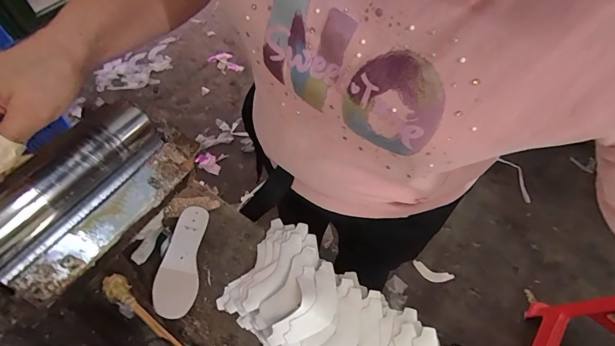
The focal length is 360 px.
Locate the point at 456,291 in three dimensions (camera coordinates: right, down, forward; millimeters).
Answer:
(493, 392, 1196)

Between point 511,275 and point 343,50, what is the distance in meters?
1.277

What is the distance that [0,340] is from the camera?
0.253 metres

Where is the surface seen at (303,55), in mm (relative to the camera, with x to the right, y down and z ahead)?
(-3, -80, 248)

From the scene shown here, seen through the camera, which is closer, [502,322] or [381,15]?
[381,15]

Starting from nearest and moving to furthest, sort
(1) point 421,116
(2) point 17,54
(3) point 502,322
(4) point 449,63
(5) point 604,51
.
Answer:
(5) point 604,51
(4) point 449,63
(1) point 421,116
(2) point 17,54
(3) point 502,322

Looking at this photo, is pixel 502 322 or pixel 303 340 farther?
pixel 502 322

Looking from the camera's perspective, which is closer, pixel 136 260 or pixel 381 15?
pixel 381 15

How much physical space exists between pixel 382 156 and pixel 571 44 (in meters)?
0.139

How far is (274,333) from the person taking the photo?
440mm

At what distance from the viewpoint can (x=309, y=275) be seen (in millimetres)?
481

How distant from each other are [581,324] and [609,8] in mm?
1428

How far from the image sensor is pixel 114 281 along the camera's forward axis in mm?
461

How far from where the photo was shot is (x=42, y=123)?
257 millimetres

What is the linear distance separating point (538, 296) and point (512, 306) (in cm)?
10.2

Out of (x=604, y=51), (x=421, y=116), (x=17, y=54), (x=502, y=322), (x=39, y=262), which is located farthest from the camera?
(x=502, y=322)

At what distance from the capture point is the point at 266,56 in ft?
0.868

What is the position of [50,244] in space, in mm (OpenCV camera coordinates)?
(-213, 59, 299)

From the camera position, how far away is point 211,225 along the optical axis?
53.4 cm

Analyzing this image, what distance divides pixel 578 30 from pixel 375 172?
0.547 feet

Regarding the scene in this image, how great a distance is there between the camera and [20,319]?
0.862 feet

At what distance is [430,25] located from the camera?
0.657 ft

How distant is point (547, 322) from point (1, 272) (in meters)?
1.239
